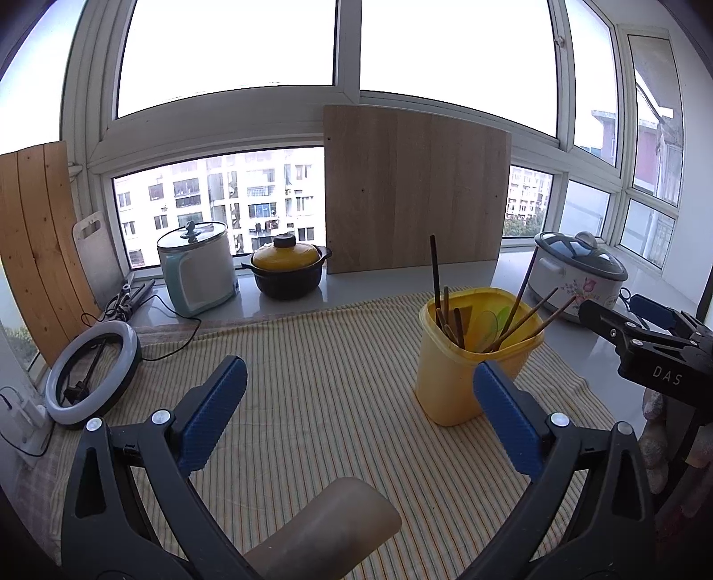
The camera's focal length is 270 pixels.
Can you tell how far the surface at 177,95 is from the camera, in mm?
It's about 442 millimeters away.
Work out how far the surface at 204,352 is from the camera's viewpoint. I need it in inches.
The camera is 15.9 inches from the surface at 204,352.
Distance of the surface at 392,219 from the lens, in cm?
I'd say 66.8 centimeters.
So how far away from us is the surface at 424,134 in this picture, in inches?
About 23.4 inches from the camera.
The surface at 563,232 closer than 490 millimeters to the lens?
No
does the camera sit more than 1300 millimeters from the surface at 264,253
No
